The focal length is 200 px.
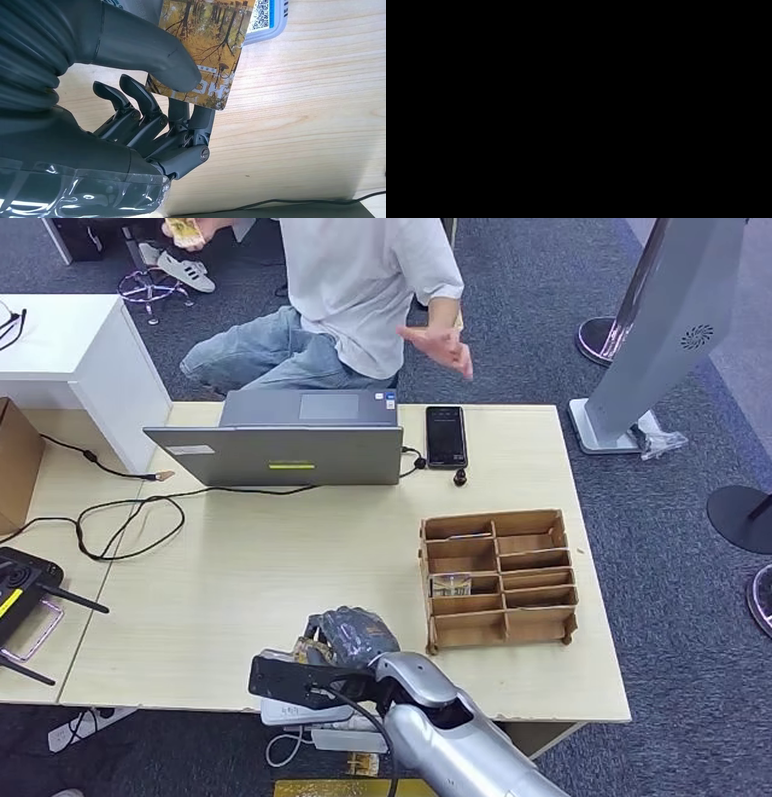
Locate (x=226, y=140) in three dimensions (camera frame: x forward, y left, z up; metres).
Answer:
(0.257, -0.044, -0.037)

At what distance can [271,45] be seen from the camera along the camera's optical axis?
0.184 metres

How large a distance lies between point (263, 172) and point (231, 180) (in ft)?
0.160

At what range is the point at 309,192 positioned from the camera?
323mm

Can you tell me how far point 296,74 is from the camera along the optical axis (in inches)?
7.87

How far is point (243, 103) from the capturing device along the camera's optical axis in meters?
0.223

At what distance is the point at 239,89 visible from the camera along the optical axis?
0.214m

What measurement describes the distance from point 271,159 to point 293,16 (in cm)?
18.7

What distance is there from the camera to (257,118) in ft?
0.768

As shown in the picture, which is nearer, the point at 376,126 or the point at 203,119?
the point at 203,119

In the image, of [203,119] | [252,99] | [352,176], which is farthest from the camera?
[352,176]

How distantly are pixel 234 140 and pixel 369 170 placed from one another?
213 millimetres

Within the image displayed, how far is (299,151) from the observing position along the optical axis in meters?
0.265

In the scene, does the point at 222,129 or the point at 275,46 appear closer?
the point at 275,46

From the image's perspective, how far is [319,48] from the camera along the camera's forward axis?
0.183 metres

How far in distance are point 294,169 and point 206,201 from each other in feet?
0.508

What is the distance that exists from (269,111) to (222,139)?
2.67 inches

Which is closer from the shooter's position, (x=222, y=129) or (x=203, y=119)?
(x=203, y=119)

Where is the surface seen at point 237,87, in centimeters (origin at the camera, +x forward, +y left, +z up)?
(21.2, -4.9, 2.6)

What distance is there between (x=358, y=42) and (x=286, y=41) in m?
0.065

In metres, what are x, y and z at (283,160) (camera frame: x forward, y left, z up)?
(0.277, -0.130, -0.070)

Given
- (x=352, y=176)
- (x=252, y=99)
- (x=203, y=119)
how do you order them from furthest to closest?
(x=352, y=176), (x=252, y=99), (x=203, y=119)

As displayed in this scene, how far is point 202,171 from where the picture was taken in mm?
296
